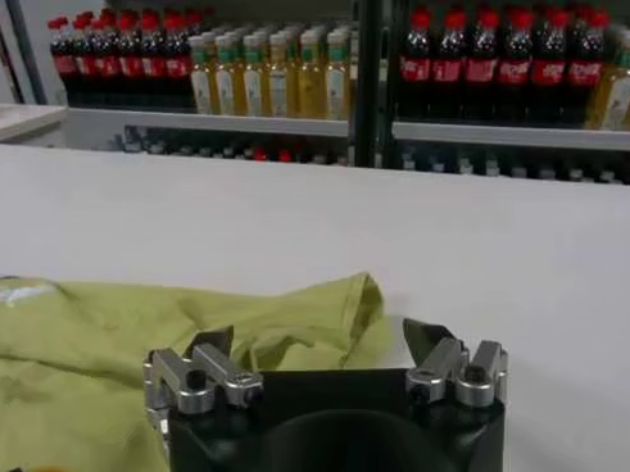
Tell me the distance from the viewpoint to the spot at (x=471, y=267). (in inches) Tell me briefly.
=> Close to 14.9 in.
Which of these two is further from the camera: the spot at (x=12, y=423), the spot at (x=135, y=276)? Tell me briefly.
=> The spot at (x=135, y=276), it's more distant.
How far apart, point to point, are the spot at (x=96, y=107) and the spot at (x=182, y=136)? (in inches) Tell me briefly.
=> It's about 10.8 in.
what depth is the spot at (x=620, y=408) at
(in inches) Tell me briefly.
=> Roughly 9.8 in.
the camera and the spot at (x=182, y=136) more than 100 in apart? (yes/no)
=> No.
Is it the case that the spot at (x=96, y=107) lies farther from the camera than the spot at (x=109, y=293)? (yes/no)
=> Yes.
